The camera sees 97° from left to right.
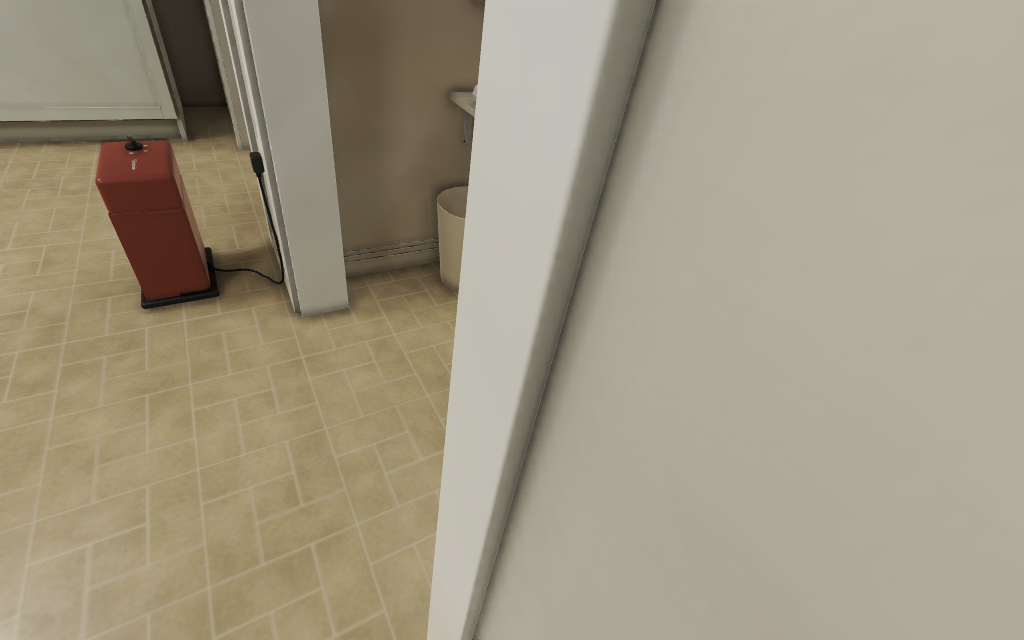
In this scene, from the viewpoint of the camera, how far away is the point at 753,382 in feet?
0.35

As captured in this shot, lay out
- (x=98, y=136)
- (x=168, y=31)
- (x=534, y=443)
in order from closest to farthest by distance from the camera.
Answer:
(x=534, y=443)
(x=98, y=136)
(x=168, y=31)

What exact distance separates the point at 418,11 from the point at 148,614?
1247 millimetres

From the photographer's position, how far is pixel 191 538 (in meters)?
0.77

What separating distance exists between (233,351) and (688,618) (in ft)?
3.90

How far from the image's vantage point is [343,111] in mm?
1096

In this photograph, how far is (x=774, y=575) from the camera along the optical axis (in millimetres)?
114

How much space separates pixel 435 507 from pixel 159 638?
1.420 ft

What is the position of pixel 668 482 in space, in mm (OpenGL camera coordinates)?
(48, -50, -140)

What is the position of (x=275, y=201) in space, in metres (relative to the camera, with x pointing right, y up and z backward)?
(-0.528, 0.265, -1.018)

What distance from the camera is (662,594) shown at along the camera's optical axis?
0.15m

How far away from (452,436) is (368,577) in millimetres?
641

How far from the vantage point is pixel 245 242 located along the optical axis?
1.43 metres

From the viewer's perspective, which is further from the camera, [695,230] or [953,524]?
[695,230]

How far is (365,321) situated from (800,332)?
1230 mm

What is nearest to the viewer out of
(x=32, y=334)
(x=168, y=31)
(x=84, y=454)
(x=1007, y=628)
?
(x=1007, y=628)

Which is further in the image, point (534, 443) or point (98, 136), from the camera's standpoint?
point (98, 136)

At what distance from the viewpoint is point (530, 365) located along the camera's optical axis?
174 mm

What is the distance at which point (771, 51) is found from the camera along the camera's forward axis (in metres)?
0.09

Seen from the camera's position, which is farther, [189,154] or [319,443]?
[189,154]

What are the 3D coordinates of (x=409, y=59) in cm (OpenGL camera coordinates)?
(-24.7, 62.8, -109.9)

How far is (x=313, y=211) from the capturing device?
1051mm

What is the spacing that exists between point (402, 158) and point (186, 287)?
650 mm
